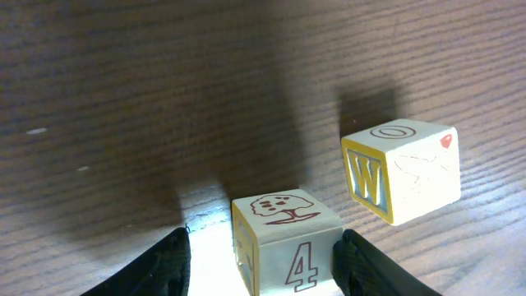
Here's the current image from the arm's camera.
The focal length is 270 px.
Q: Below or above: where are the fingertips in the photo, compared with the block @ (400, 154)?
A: In the photo, the fingertips are below the block @ (400, 154).
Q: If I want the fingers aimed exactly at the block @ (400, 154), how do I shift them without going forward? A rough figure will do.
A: 46 mm right and 31 mm up, then it's aligned.
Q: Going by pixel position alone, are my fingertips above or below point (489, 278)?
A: The fingertips appear above point (489, 278) in the picture.
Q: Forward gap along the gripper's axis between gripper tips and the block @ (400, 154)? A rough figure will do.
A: The block @ (400, 154): 8 mm.
